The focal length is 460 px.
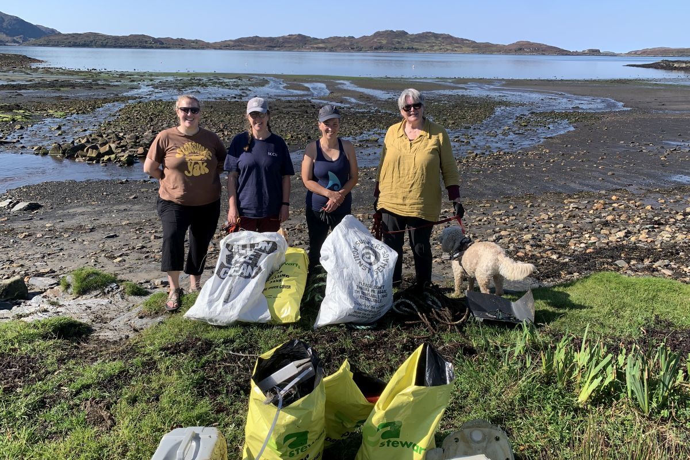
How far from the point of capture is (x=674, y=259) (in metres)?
6.43

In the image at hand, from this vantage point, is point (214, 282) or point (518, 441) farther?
point (214, 282)

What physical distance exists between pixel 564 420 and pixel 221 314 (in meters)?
2.80

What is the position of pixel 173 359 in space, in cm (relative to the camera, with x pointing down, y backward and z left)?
(106, -376, 140)

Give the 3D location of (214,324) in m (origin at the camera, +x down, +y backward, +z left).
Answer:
(0.86, -4.18, 1.19)

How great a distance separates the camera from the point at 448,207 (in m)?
10.0

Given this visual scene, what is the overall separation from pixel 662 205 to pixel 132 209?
11.4 m

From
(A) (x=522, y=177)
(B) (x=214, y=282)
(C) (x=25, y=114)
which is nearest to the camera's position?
(B) (x=214, y=282)

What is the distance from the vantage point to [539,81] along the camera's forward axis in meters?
49.1

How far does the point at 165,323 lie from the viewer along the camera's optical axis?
14.6 ft

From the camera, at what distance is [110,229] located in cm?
883

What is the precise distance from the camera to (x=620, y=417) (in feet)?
9.49

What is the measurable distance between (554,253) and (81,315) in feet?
21.0

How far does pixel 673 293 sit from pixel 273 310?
421 centimetres

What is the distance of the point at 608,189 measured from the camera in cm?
1116

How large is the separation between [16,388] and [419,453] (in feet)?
9.68

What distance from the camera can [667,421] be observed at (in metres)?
2.86

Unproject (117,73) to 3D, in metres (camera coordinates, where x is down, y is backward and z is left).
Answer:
(-18.29, -53.56, 26.54)

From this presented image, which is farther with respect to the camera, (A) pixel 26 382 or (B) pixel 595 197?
(B) pixel 595 197

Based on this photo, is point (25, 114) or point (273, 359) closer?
point (273, 359)

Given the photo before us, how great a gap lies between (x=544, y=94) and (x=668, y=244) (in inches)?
1292

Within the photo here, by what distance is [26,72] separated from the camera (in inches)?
2041

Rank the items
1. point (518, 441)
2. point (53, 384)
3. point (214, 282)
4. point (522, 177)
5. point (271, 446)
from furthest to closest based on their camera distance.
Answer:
1. point (522, 177)
2. point (214, 282)
3. point (53, 384)
4. point (518, 441)
5. point (271, 446)
